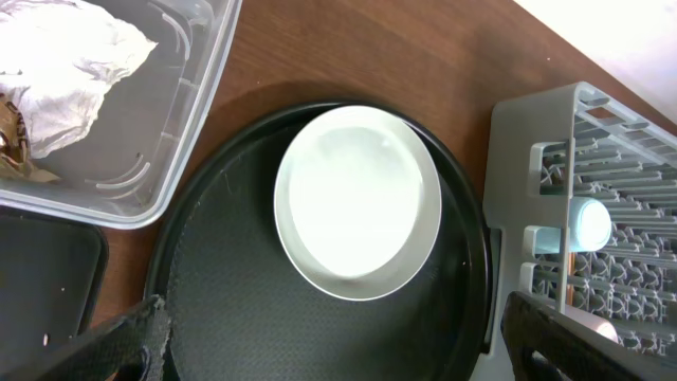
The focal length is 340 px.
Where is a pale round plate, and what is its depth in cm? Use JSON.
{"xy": [358, 199], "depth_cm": 35.2}
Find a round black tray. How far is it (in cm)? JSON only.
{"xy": [261, 328], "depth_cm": 30.0}
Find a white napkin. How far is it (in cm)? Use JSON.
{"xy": [74, 49], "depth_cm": 22.4}
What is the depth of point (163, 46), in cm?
27.3
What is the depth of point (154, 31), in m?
0.271
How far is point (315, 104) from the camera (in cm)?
32.0
